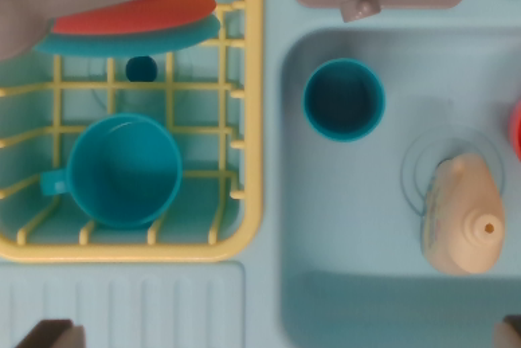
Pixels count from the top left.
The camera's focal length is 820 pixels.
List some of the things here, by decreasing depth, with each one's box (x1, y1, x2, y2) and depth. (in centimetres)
- small teal cup: [40, 113, 183, 228], 46.1 cm
- small teal cup: [303, 59, 385, 142], 45.9 cm
- beige toy bottle: [423, 153, 505, 275], 38.2 cm
- teal plastic utensil: [35, 16, 220, 58], 36.2 cm

